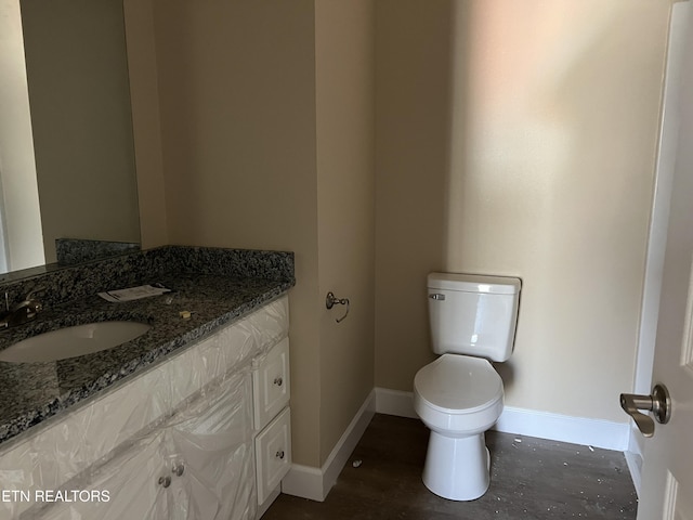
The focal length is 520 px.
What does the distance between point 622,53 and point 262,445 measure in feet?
6.95

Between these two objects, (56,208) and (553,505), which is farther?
(553,505)

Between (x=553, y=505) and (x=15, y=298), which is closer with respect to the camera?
(x=15, y=298)

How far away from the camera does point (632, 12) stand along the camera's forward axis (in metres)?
2.12

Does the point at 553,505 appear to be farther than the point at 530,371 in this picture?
No

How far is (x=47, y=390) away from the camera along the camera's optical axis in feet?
3.29

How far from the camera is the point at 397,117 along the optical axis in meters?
2.52

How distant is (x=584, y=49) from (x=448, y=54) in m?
0.57

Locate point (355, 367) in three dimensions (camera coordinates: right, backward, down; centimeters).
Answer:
(4, -244, 51)

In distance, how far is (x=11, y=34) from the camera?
1.49 m

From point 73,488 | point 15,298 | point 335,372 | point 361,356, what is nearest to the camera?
point 73,488

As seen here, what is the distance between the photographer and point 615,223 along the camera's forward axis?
227 centimetres

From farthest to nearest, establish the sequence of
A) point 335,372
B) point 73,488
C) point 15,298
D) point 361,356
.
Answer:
point 361,356
point 335,372
point 15,298
point 73,488

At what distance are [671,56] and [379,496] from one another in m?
2.12

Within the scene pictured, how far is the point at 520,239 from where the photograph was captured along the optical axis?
241cm

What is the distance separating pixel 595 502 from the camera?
2.05 metres

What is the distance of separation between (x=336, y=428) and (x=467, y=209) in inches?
46.2

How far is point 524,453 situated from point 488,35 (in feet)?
6.27

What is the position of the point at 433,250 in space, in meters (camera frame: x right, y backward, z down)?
(0.43, -2.56, -0.05)

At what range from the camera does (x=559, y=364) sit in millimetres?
2455

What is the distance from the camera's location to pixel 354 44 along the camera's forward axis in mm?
2184

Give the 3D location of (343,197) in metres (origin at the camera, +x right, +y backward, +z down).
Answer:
(-0.01, -2.12, -0.26)

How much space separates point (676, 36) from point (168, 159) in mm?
2061
